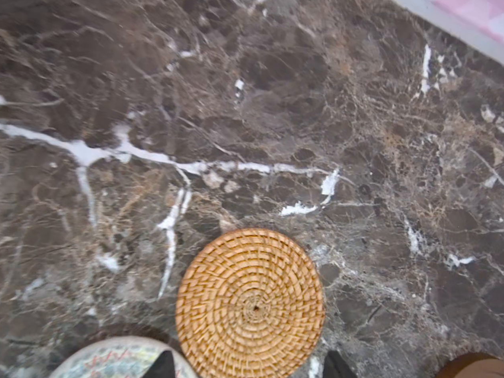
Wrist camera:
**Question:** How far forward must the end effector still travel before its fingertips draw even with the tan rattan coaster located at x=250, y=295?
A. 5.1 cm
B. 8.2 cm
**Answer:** B

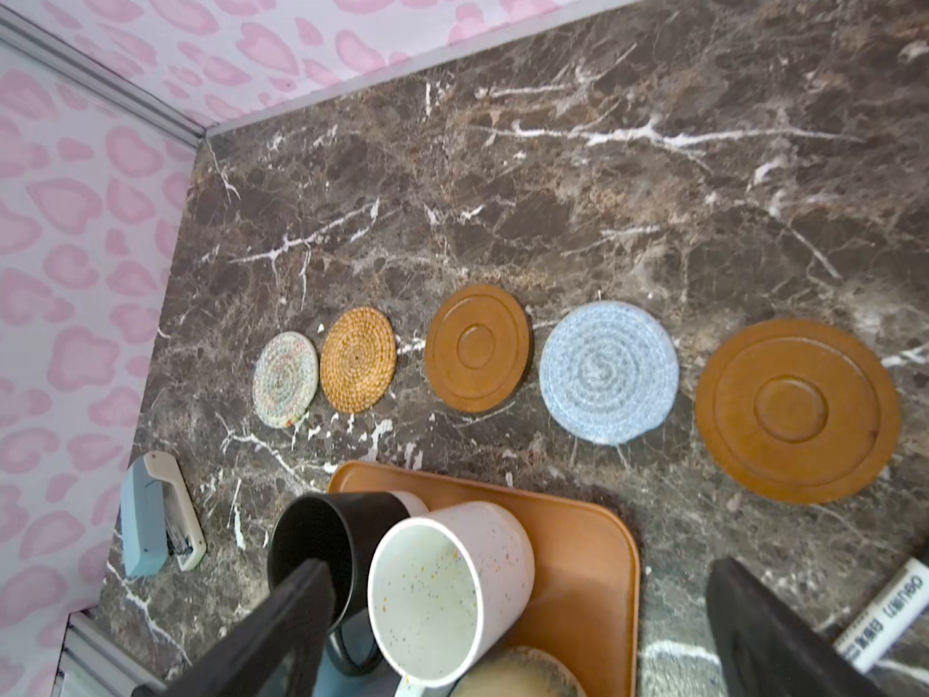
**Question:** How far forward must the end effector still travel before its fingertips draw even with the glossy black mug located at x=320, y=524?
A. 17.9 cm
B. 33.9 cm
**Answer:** A

